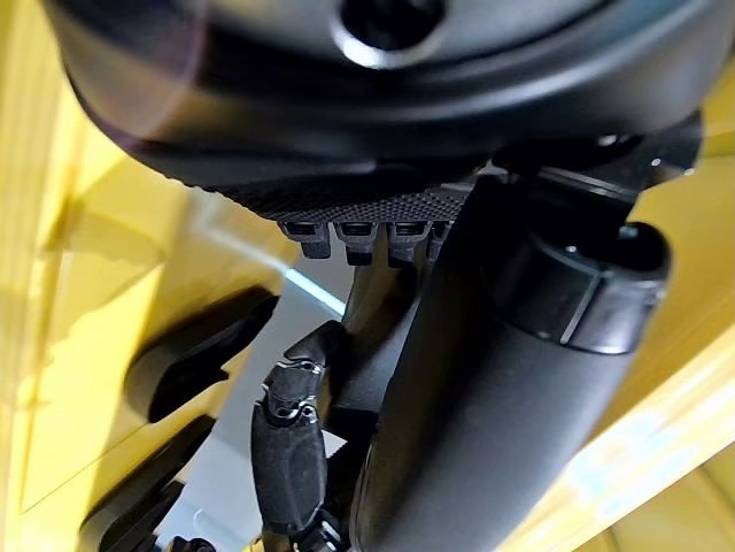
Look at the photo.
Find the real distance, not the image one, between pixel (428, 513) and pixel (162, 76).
approximately 9 cm

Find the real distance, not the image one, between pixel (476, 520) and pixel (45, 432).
approximately 46 cm

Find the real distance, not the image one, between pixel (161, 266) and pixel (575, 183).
approximately 41 cm

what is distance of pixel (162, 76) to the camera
approximately 5 cm

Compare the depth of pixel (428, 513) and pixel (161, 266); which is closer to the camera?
pixel (428, 513)

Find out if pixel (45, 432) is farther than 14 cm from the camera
yes

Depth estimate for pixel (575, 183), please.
approximately 5 cm

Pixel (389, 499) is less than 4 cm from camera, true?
no

